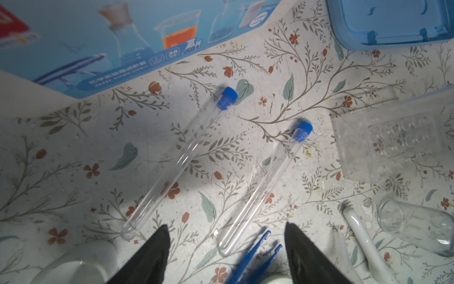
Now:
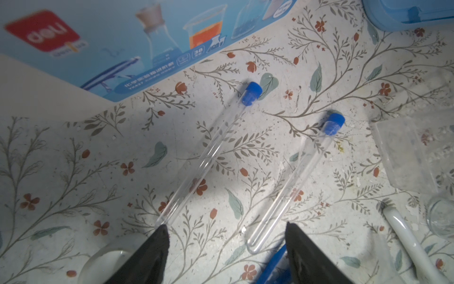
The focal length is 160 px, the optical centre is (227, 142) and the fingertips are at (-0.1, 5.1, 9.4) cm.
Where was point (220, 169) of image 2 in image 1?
[194, 172]
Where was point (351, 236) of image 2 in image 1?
[315, 235]
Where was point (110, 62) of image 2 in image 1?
[70, 57]
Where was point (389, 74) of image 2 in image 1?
[351, 88]
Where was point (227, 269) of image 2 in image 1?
[198, 273]
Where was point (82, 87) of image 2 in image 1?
[35, 81]
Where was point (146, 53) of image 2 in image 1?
[113, 51]
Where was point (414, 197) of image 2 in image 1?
[369, 198]
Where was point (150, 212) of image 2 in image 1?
[116, 218]
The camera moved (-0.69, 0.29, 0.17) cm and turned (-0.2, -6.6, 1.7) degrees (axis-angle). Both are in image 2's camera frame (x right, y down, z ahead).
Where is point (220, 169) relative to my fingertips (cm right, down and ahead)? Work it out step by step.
Same point in image 1: (194, 172)
Lens distortion: small
Without the rotation = (194, 172) rotated by (0.2, 6.6, -1.7) degrees = (214, 172)
Shift in x = 214 − 220 = -6 px, too small to triangulate
Depth ≈ 16.2 cm
Right of the camera = (x − centre x) × depth / focal length = (220 − 227) × 16.2 / 160 = -0.7 cm
Down from the camera = (y − centre y) × depth / focal length = (169 − 142) × 16.2 / 160 = 2.7 cm
Offset = (right, down, depth) − fingertips = (-0.7, 2.7, 16.2) − (-0.1, 5.1, 9.4) = (-0.6, -2.4, 6.8) cm
Would the fingertips close on that exact spot? no
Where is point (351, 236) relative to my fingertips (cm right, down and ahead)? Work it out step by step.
Same point in image 1: (315, 235)
Lens distortion: small
Without the rotation = (315, 235) rotated by (0.2, 6.6, -1.7) degrees = (344, 238)
Shift in x = 344 − 351 = -7 px, too small to triangulate
Depth ≈ 17.8 cm
Right of the camera ≈ 13.9 cm
Down from the camera ≈ 9.9 cm
Offset = (right, down, depth) − fingertips = (13.9, 9.9, 17.8) − (-0.1, 5.1, 9.4) = (14.0, 4.8, 8.4) cm
Would the fingertips close on that exact spot? no
